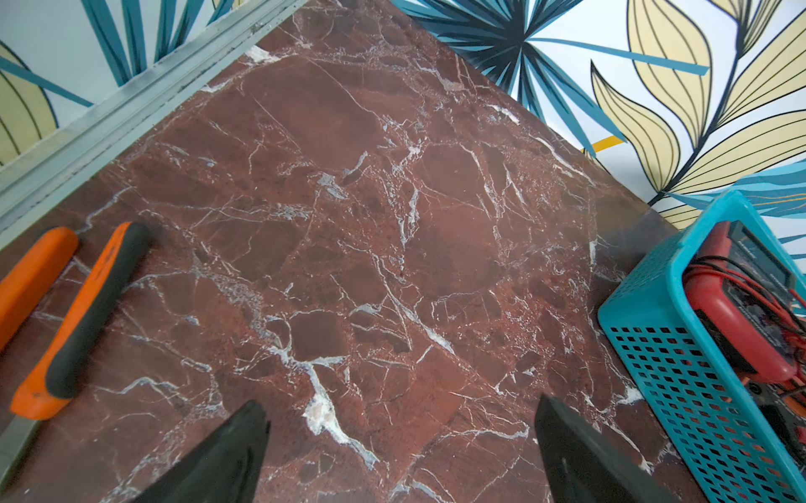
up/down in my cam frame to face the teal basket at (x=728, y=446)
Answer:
Down.
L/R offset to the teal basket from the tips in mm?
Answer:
Right by 304 millimetres.
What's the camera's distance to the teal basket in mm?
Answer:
262 millimetres.
